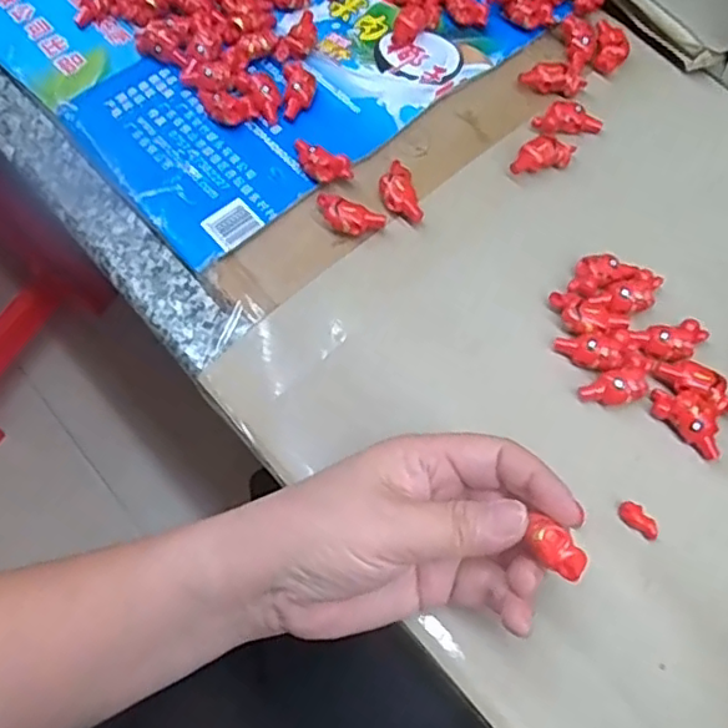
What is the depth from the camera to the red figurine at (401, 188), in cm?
38.2
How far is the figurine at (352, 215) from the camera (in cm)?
37.4
